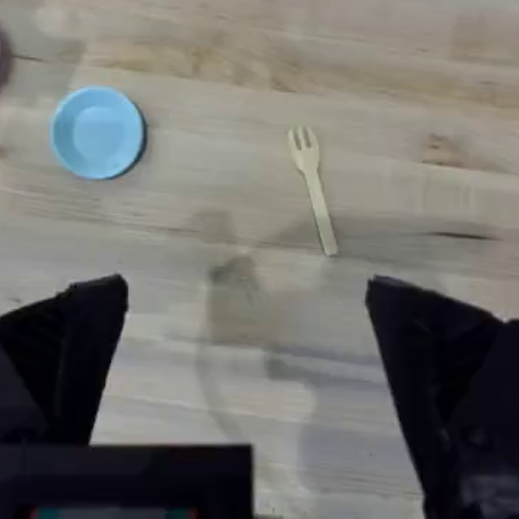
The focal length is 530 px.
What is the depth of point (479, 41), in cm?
46.1
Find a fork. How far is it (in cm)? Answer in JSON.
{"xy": [303, 142], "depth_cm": 45.8}
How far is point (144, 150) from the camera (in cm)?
46.0
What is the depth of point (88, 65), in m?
0.46
